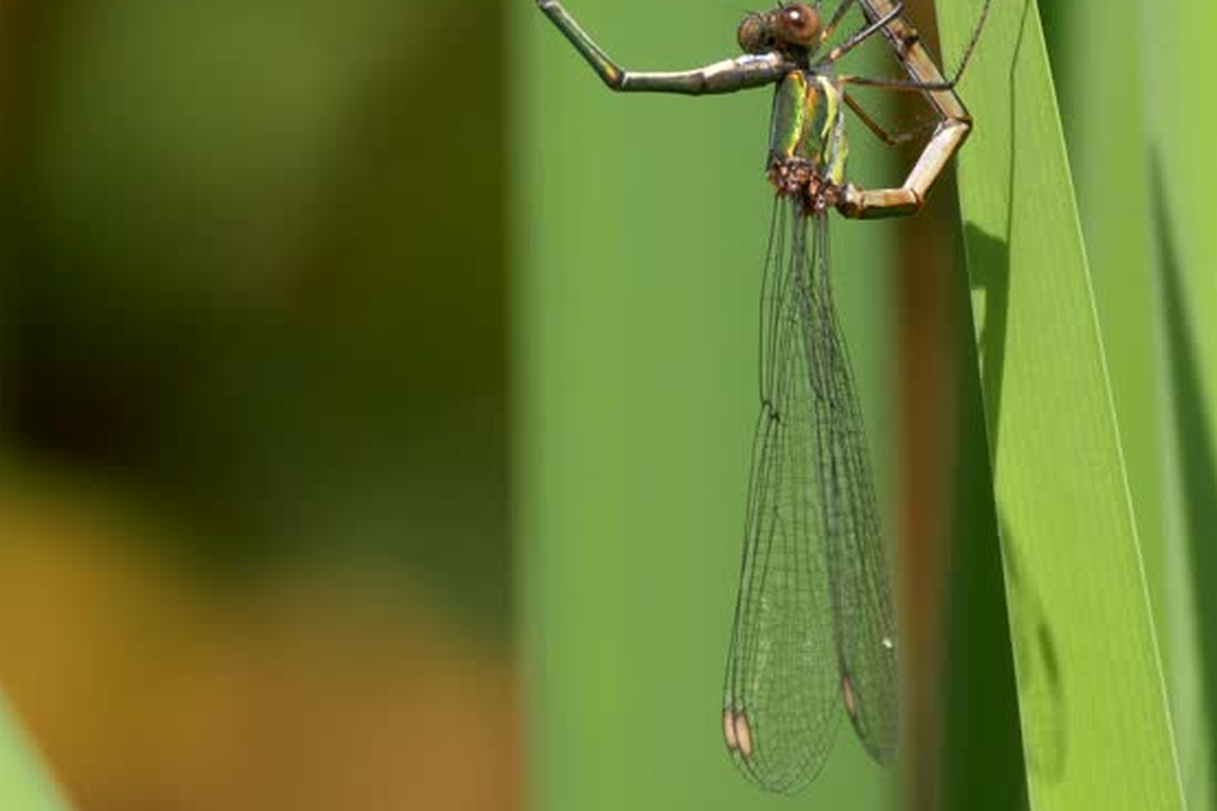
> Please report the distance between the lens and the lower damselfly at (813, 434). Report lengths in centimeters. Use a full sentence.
The range from the camera to the lower damselfly at (813, 434) is 16.5 cm.
